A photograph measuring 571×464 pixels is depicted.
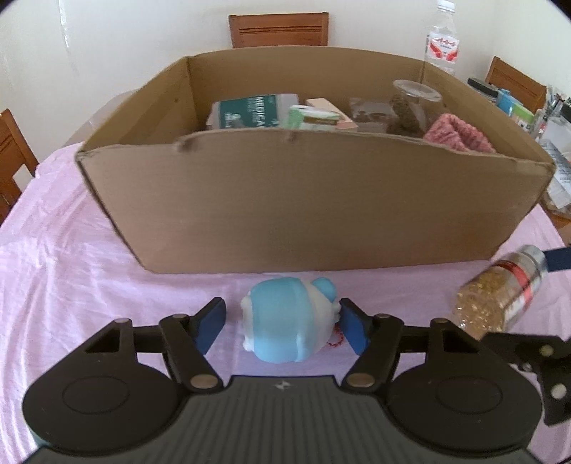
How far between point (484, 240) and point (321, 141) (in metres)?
0.146

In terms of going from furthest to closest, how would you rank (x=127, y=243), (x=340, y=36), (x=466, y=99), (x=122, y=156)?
(x=340, y=36), (x=466, y=99), (x=127, y=243), (x=122, y=156)

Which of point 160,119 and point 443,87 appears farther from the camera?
point 443,87

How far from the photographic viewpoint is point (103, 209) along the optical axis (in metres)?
0.125

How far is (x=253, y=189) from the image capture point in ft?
0.371

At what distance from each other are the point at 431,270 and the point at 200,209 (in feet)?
0.525

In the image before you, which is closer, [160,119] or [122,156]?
[122,156]

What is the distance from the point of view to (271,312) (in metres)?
0.115

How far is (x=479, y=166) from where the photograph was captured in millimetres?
99

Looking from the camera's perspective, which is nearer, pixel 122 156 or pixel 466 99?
pixel 122 156

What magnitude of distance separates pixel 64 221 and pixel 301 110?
254 mm

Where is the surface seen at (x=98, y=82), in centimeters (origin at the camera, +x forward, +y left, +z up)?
(84.4, 85.1, 72.3)

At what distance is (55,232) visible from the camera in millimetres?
198

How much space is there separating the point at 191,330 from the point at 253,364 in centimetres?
5.5

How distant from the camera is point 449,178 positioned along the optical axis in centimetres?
10.6

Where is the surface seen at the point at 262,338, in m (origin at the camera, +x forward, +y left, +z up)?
(0.113, 0.009, -0.044)

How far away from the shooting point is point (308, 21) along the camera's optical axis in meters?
0.752

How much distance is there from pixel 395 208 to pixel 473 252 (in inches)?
3.95

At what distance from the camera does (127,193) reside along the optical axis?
0.114m

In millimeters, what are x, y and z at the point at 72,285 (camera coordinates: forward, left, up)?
(166, 172, -37)

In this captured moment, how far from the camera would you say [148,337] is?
0.087 meters

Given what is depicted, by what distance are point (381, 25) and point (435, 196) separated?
1134 mm

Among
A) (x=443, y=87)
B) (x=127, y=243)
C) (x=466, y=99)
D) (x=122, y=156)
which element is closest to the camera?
(x=122, y=156)
